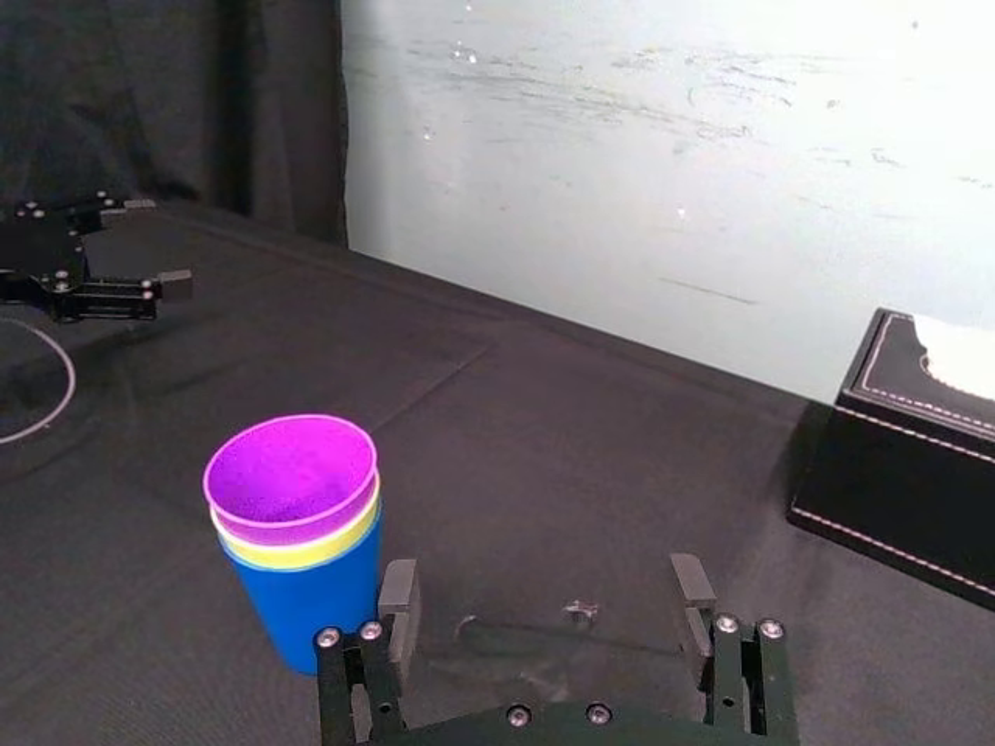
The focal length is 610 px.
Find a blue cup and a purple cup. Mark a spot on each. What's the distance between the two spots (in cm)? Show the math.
Blue cup: at (330, 594), depth ≈ 23.6 cm
Purple cup: at (291, 477), depth ≈ 26.7 cm
Gap in the image plane ≈ 4.8 cm
Depth gap = 26.7 − 23.6 = 3.1 cm
Total distance = √(gap in the image plane² + depth gap²) = √(4.8² + 3.1²) = 5.7 cm
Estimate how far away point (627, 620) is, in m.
0.302
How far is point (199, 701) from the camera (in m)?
0.260
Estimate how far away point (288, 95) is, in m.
0.824
